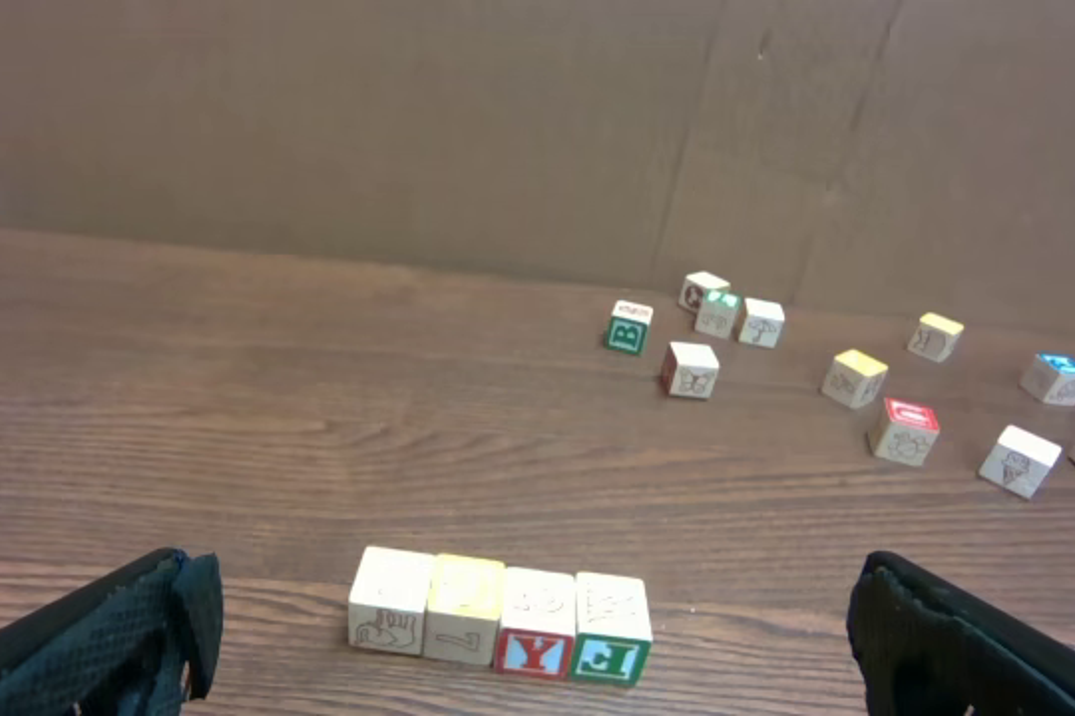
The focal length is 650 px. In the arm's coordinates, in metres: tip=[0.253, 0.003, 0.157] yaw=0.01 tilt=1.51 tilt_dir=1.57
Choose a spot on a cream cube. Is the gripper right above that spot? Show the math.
Cream cube: at (1022, 458)
Going straight down, the gripper lands: below the image
Error right in the image ≈ 0.344 m
Error up in the image ≈ 0.255 m
Image right, in the arm's axes = (cos(yaw), sin(yaw)) = (cos(0.01), sin(0.01)) = (1.000, 0.010)
Image up, in the arm's axes = (-sin(yaw), cos(yaw)) = (-0.010, 1.000)
Move = error right * image right + error up * image up = 0.344 * (1.000, 0.010) + 0.255 * (-0.010, 1.000) = (0.341, 0.258) m
Target = tip + move = (0.253, 0.003) + (0.341, 0.258) = (0.594, 0.261) m
Length of the move = sqrt(0.341^2 + 0.258^2) = 0.428 m
Lined up (within 0.02 m)? 0.428 >= 0.02, so no
